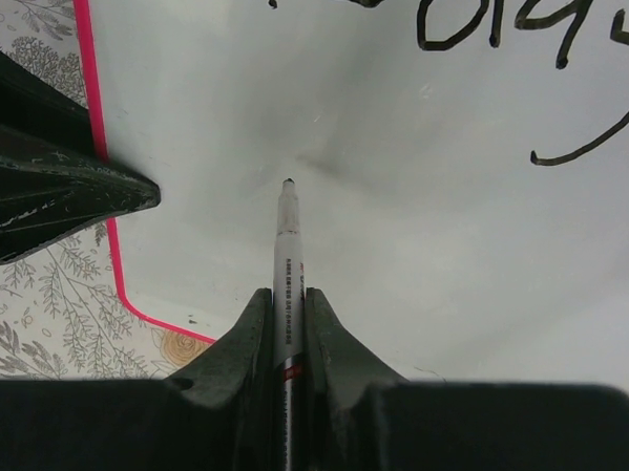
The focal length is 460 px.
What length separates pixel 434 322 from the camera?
0.806 ft

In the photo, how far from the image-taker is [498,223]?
190 mm

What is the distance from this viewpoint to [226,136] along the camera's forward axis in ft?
0.613

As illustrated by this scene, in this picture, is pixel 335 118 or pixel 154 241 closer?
pixel 335 118

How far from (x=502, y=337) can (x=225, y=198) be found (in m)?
0.160

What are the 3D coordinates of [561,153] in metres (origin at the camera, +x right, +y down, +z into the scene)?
(0.086, -0.029, 0.163)

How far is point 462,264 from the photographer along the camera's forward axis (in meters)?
0.211

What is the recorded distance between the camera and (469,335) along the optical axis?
24.7 cm

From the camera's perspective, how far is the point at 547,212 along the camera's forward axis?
181mm

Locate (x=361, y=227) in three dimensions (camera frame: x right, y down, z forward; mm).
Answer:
(21, -4, 208)

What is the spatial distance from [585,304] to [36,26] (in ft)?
1.280

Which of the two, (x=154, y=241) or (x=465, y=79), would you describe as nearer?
(x=465, y=79)

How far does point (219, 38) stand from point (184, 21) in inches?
0.53

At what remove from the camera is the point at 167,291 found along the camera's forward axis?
279mm

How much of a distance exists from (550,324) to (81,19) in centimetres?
24.4

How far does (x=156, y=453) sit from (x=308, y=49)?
144 millimetres

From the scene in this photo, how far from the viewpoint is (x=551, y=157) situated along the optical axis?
6.48 inches

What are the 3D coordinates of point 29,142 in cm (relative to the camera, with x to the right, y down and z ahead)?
(-10.6, -3.5, 16.4)

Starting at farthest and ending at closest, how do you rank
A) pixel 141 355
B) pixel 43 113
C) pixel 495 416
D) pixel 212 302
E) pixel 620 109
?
pixel 141 355, pixel 212 302, pixel 43 113, pixel 620 109, pixel 495 416

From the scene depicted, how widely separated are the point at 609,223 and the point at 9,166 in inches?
8.79

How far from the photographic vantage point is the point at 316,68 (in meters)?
0.159

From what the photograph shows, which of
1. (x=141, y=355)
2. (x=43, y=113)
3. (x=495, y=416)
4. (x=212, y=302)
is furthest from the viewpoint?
(x=141, y=355)

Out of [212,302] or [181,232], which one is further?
[212,302]
